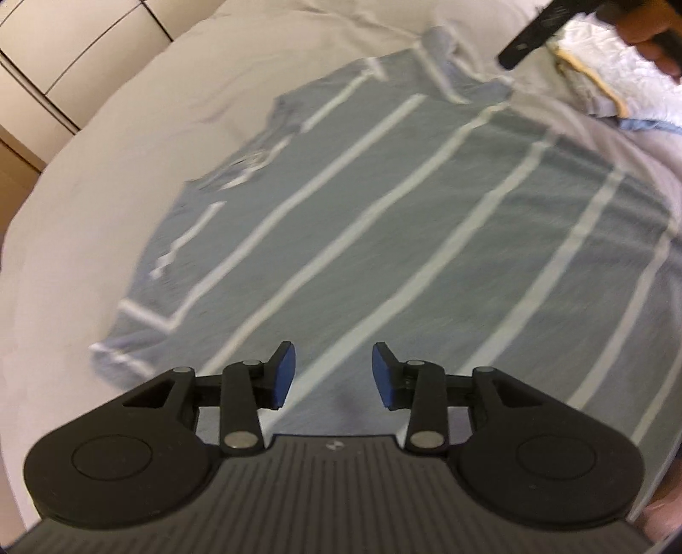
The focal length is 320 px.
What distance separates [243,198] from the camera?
334mm

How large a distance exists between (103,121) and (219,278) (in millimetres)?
704

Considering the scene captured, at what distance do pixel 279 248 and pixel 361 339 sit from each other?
0.118 m

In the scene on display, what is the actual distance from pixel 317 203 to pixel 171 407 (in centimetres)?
25.8

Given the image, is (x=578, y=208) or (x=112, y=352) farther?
(x=112, y=352)

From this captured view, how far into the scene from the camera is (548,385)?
16.7 centimetres

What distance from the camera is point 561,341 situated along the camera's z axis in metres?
0.179

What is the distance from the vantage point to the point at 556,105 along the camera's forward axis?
26.7 centimetres

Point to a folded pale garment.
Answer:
[597, 81]

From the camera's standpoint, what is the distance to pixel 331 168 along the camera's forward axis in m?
0.318

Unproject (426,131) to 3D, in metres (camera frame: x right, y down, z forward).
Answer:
(0.093, -0.158, 0.306)

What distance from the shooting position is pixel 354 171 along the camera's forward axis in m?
0.309

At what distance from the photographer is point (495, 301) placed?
0.688 feet

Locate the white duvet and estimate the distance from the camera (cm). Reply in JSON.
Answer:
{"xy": [106, 170], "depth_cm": 46.7}

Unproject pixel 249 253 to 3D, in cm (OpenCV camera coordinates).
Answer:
(-8.8, -2.5, 30.3)

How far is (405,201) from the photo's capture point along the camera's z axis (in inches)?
11.05

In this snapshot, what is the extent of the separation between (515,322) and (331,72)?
400 mm

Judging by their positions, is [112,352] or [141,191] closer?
[112,352]

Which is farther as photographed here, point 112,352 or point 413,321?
point 112,352
